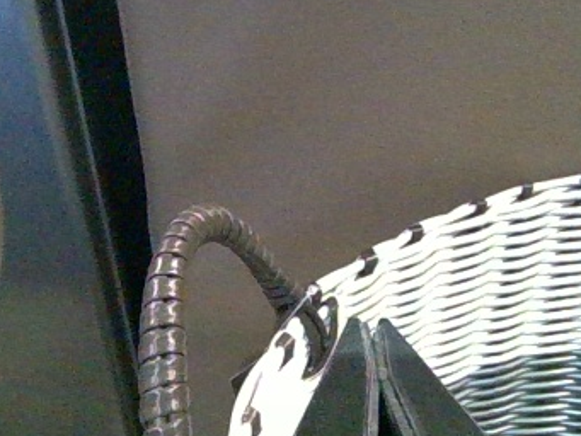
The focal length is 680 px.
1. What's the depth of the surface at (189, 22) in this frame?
32.5 cm
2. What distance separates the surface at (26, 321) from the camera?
41.0 cm
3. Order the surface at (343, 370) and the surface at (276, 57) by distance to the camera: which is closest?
the surface at (343, 370)
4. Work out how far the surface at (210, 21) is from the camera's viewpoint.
32.3 cm
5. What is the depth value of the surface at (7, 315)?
40.8 cm
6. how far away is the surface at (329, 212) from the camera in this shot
37.9 cm
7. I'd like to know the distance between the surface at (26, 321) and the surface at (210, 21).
21.5 cm
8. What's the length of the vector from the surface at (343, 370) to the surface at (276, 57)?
26.5 cm
